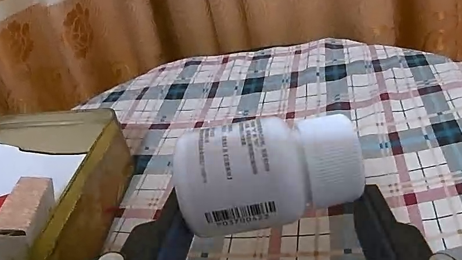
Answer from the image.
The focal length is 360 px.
the white pill bottle aperture needed: 3.3 centimeters
the white pill bottle length estimate: 5.5 centimeters
